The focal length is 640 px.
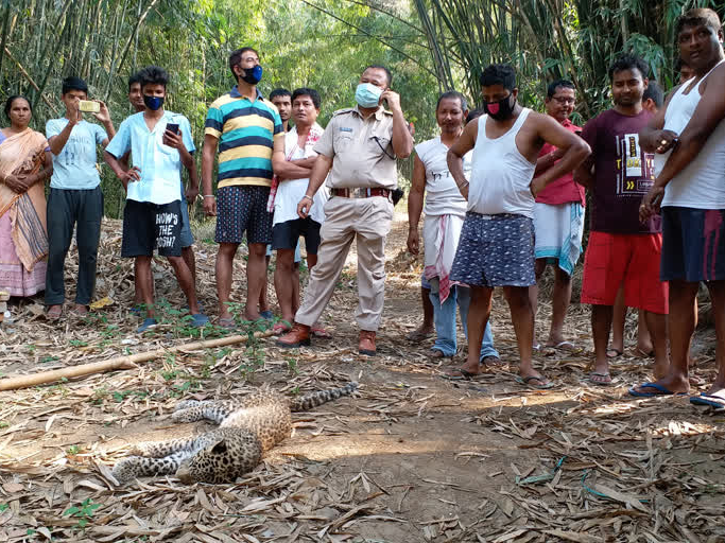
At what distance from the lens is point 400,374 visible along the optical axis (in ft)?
12.0

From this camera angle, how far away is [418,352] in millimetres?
4255

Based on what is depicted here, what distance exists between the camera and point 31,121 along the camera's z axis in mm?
6161

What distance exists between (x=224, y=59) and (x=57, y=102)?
16.8 ft

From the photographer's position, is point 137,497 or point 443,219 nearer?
point 137,497

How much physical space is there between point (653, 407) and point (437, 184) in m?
1.94

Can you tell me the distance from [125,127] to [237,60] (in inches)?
38.2

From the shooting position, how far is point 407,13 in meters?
15.9

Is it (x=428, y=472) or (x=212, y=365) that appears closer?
(x=428, y=472)

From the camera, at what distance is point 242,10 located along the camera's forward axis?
13.9 m

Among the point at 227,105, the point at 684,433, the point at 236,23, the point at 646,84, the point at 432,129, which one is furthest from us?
the point at 432,129

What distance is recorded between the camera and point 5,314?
4703mm

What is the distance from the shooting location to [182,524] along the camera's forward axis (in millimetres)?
2155

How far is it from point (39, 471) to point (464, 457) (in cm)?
165

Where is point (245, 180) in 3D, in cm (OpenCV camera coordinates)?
(-82, -64, 455)

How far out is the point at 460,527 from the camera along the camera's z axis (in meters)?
2.10

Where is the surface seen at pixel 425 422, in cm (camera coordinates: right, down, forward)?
(28, 69, 291)

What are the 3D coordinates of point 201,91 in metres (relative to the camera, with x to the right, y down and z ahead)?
(-2.53, -2.82, 10.09)

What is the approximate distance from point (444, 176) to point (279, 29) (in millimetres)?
14811

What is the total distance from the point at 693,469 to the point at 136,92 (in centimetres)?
447

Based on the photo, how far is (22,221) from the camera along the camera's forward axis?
4945 millimetres

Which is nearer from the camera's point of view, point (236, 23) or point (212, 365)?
point (212, 365)

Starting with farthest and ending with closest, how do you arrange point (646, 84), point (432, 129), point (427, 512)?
point (432, 129) > point (646, 84) > point (427, 512)
